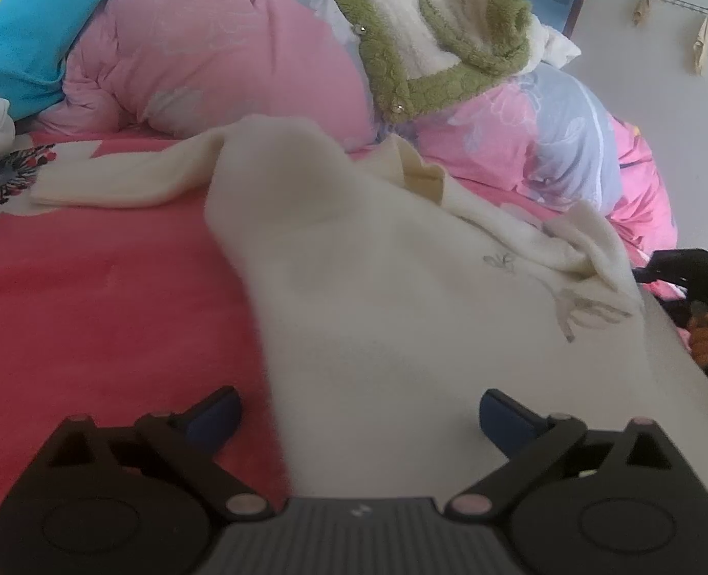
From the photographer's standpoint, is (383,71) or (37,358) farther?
(383,71)

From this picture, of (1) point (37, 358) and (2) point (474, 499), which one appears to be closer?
(2) point (474, 499)

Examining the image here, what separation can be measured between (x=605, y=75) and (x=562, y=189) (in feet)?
4.802

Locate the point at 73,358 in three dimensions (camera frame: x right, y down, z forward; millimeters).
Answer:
(-115, 27, 124)

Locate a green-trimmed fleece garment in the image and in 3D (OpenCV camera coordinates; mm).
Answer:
[434, 51], at (107, -322, 441)

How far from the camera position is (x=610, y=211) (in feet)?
2.221

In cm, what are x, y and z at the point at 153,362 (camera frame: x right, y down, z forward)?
(-8.2, 3.0, 13.9)

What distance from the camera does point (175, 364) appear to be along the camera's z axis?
0.467ft

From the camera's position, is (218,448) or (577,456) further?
(218,448)

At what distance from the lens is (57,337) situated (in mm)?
128

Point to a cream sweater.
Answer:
(383,281)

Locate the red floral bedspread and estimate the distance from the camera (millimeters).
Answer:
(89, 301), 153 millimeters

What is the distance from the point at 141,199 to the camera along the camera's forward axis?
240 mm

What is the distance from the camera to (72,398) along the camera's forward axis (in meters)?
0.110

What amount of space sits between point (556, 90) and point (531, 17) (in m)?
0.188

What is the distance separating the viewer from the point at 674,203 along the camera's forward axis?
1.131 metres

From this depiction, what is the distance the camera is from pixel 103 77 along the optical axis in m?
0.321

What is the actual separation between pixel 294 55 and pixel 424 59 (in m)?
0.176

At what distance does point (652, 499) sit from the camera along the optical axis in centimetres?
4.7

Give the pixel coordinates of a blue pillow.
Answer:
(13, 30)

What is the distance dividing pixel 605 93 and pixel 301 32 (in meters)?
1.775
